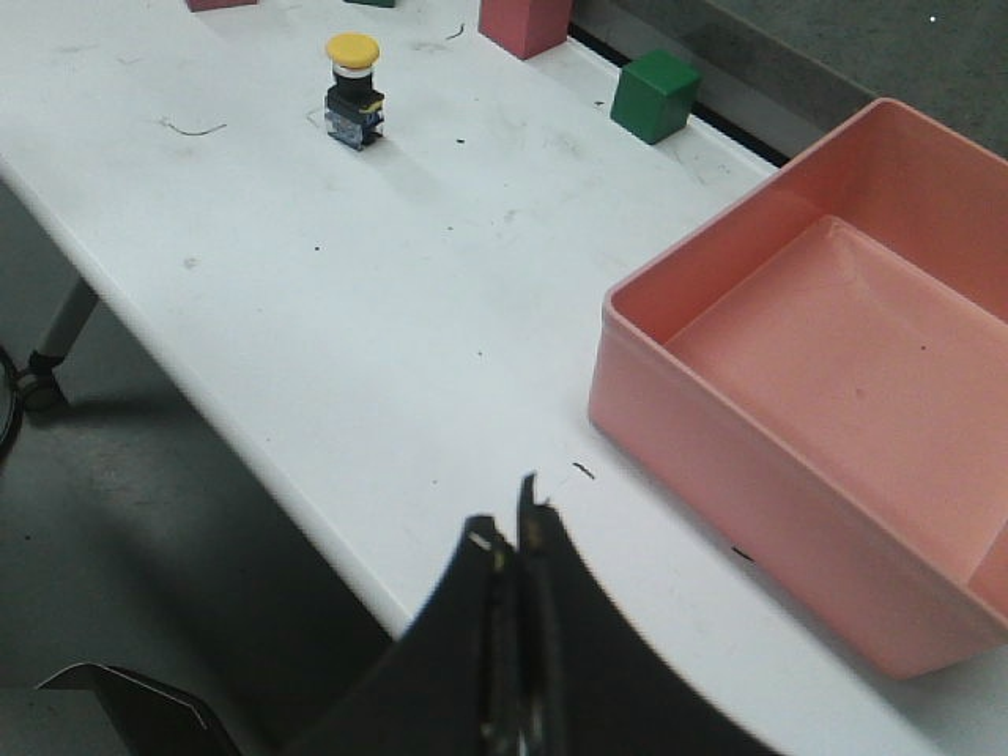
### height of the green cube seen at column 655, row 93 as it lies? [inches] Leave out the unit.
2.0

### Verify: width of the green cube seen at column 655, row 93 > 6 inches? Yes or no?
No.

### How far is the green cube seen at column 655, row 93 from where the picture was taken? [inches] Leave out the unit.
24.2

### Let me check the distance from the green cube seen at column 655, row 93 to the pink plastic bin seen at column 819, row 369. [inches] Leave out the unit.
10.0

